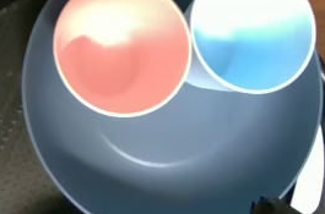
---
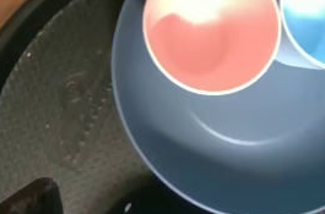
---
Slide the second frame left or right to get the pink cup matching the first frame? left
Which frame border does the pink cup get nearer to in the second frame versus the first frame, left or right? right
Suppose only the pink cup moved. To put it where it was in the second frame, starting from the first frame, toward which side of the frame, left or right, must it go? right
